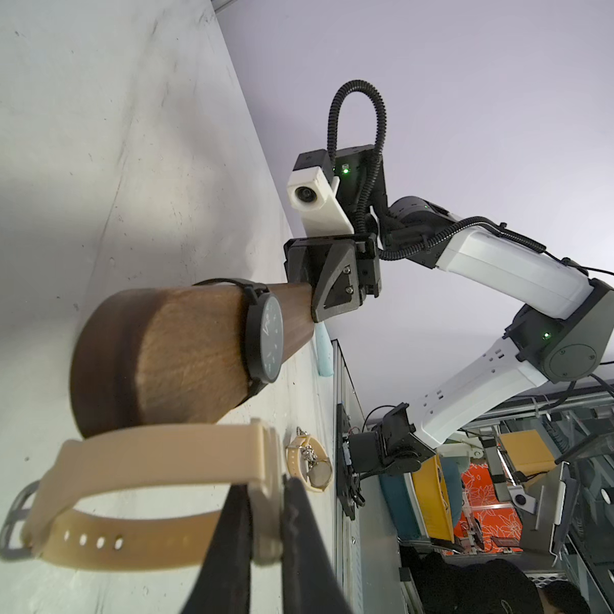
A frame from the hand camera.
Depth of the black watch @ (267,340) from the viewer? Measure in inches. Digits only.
6.7
